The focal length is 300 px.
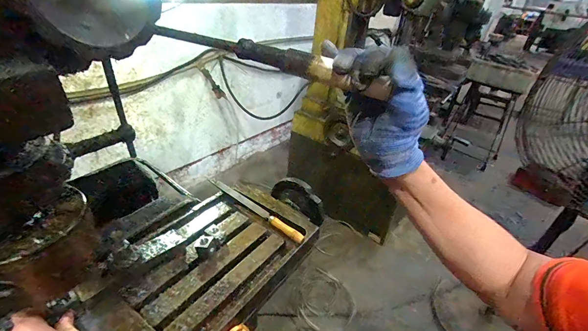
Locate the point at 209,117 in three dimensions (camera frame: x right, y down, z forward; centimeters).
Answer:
(-56.6, -32.3, 201.2)

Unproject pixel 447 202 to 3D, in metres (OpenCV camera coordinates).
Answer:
(0.166, 0.040, 0.323)

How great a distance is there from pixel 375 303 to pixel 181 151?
1436 millimetres

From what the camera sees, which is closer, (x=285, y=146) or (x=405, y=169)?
(x=405, y=169)

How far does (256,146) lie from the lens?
2544 millimetres

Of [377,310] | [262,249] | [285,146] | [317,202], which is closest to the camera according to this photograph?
[262,249]

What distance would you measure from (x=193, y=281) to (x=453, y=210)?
0.400 meters

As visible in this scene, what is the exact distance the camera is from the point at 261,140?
2.550 meters

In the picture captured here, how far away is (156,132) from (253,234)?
139.3 cm

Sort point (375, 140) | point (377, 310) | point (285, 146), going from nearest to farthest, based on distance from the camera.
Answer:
point (375, 140) → point (377, 310) → point (285, 146)

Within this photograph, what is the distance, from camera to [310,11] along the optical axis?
7.226ft

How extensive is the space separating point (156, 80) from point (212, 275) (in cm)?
139.7

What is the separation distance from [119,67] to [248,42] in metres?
1.373

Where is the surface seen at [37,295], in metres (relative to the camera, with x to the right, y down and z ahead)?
(-0.323, 0.163, 0.378)

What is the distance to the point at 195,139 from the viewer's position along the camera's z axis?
6.542 ft

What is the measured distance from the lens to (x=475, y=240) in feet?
1.081

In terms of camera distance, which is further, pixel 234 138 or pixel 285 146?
pixel 285 146

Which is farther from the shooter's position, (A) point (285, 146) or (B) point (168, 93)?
(A) point (285, 146)

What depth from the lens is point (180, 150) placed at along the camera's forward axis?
1.917m

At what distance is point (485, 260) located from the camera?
326 mm

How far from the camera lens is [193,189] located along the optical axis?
6.828 feet

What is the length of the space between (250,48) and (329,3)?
4.548ft

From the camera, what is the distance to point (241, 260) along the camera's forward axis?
53.7cm
